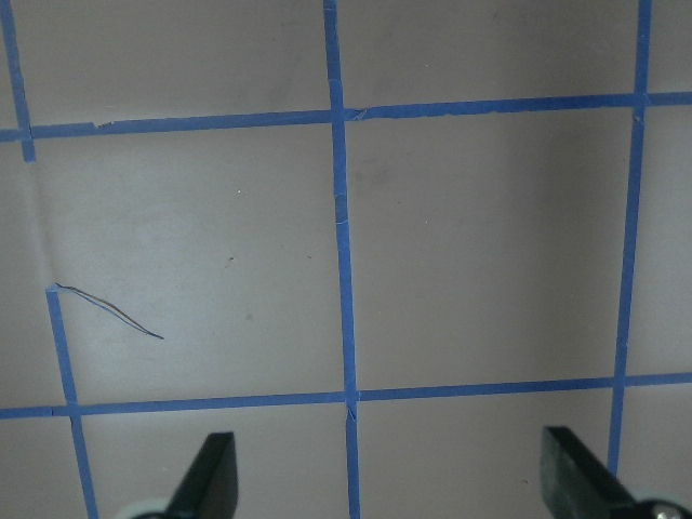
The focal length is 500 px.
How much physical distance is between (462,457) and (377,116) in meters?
0.31

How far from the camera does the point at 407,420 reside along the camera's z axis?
17.87 inches

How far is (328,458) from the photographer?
46.2 centimetres

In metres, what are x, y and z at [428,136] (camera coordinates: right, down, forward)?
(0.064, -0.098, 0.400)

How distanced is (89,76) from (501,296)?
1.232 ft

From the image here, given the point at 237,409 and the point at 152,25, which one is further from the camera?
the point at 237,409

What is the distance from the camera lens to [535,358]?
1.452 ft

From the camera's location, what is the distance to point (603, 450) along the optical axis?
463 mm

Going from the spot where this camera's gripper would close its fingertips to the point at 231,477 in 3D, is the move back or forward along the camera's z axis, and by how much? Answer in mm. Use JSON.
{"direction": "back", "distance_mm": 20}

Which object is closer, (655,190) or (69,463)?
(655,190)

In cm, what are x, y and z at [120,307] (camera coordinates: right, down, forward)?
(-19.4, 4.1, 42.7)

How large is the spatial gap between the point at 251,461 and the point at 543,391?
272 millimetres

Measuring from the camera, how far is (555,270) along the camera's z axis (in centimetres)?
42.5

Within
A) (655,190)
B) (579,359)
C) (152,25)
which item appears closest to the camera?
(152,25)

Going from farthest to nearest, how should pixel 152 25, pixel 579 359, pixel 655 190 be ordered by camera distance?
pixel 579 359 → pixel 655 190 → pixel 152 25

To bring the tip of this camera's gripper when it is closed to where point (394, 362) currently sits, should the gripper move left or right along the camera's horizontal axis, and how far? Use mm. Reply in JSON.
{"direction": "right", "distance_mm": 29}

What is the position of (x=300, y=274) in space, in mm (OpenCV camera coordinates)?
(-41, 12, 423)

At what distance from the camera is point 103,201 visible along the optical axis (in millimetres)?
408

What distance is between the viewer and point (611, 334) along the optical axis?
43.8cm

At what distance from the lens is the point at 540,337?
1.438 ft

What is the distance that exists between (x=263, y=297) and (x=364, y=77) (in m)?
0.20

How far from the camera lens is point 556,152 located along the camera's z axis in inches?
15.91

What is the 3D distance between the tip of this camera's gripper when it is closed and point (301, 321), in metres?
0.28

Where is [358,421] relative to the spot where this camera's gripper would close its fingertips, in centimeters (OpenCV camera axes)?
(-0.3, 8.8, 29.4)

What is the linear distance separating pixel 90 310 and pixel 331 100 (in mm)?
269

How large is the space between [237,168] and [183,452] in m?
0.26

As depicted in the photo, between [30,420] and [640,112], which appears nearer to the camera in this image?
[640,112]
